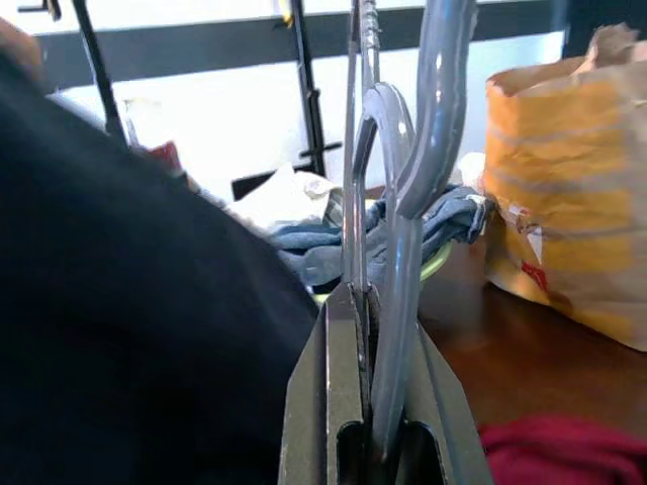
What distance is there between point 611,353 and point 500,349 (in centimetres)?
8.9

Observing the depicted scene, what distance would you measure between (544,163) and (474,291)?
0.200 metres

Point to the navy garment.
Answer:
(130, 303)

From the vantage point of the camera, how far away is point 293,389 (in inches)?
2.82

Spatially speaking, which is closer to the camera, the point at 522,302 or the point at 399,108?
the point at 399,108

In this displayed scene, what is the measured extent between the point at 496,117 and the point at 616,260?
149 mm

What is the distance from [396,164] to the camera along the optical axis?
0.198ft

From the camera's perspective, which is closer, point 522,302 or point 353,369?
point 353,369

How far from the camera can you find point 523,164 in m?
0.338

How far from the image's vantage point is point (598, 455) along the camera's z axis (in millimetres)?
264

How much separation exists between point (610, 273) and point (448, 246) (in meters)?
0.145

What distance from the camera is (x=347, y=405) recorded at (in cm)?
6.5

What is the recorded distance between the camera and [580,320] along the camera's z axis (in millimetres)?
376

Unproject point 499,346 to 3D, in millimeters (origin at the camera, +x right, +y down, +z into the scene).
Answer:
(171, 102, 397)

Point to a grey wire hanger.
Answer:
(405,232)

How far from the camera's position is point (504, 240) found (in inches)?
16.24

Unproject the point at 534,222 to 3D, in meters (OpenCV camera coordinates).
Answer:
(0.184, -0.016, 0.356)

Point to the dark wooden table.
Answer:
(486, 354)

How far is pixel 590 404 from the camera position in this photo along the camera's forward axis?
0.315 m

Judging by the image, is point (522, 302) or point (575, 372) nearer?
point (575, 372)
